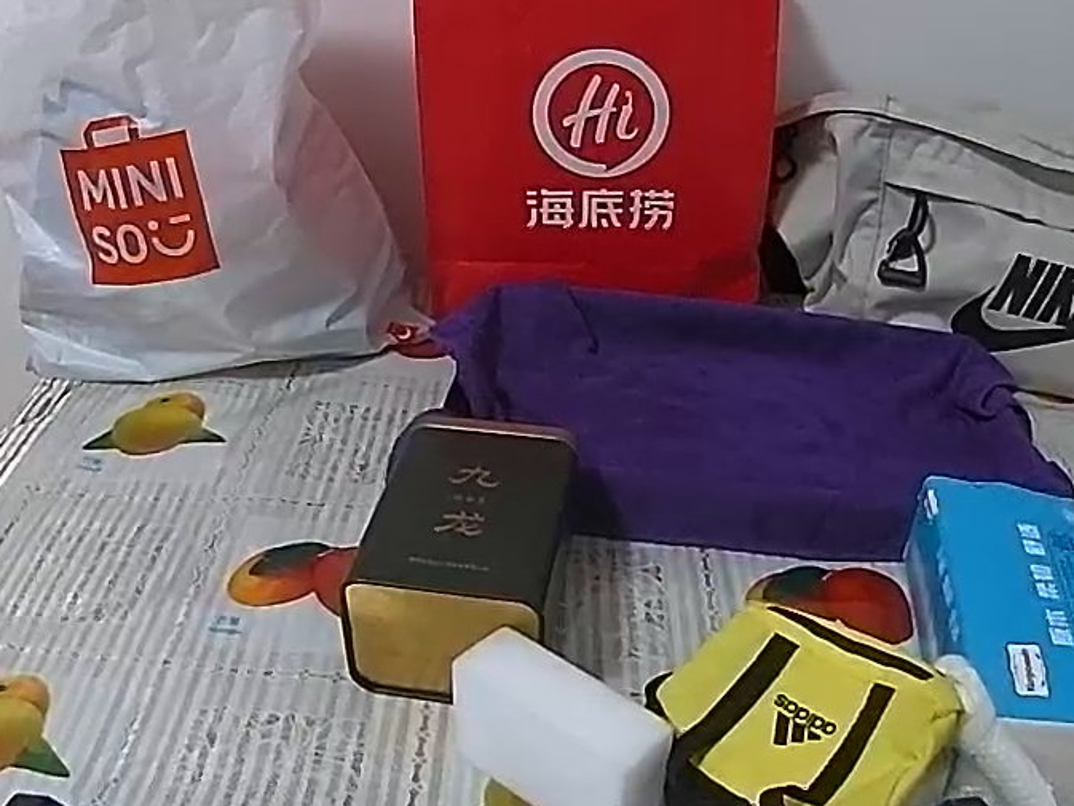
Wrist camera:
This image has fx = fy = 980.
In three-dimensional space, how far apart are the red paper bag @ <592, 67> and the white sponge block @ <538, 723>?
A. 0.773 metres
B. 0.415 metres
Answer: B
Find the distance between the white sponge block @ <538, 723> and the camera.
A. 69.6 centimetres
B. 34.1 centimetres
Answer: B
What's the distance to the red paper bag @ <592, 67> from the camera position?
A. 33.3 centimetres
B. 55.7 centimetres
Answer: B
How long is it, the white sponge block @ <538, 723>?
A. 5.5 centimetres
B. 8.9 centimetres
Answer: B
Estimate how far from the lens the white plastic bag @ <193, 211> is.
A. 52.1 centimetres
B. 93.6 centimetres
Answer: A
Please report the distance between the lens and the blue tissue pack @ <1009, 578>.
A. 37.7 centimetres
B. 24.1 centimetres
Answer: A
